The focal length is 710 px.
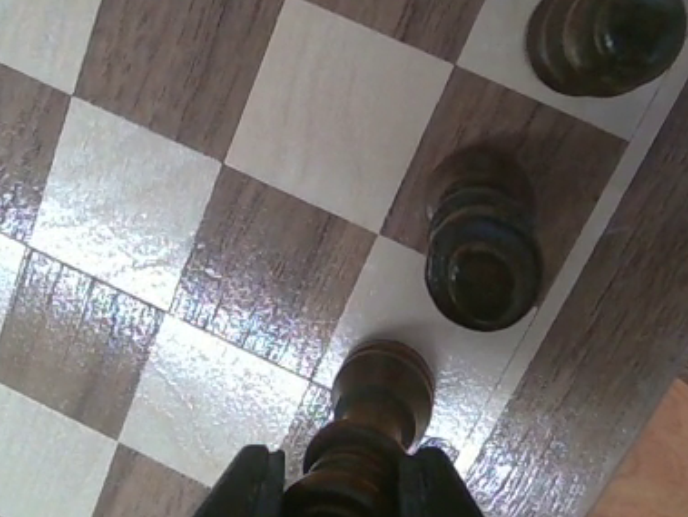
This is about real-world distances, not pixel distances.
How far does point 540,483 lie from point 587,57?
0.271 ft

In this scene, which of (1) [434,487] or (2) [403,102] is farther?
(2) [403,102]

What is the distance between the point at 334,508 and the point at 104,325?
2.82 inches

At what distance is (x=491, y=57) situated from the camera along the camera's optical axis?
111mm

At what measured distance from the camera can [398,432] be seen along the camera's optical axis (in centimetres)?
10.6

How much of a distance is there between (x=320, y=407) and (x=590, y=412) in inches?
1.88

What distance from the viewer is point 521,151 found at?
0.114 metres

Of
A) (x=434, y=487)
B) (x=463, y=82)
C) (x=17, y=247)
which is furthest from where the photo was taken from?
(x=17, y=247)

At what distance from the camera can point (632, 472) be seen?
151 mm

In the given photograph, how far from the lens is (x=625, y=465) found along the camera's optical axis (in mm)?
151

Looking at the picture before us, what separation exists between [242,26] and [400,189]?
0.124ft

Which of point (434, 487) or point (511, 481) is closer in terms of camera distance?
point (434, 487)

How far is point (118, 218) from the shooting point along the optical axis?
0.129 meters

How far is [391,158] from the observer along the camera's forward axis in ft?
0.387

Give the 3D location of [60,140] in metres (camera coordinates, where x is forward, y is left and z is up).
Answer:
(0.127, 0.051, 0.021)

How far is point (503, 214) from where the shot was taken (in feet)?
0.246

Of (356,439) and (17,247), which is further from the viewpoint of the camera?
(17,247)

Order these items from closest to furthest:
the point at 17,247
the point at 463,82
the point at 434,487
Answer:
the point at 434,487 → the point at 463,82 → the point at 17,247

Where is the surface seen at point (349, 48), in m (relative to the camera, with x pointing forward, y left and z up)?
(0.114, -0.001, 0.034)

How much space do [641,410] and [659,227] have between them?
1.26 inches

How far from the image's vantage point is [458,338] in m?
0.124

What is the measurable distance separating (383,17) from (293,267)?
0.148 ft

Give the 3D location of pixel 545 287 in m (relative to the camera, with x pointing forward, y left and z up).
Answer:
(0.119, -0.034, -0.005)
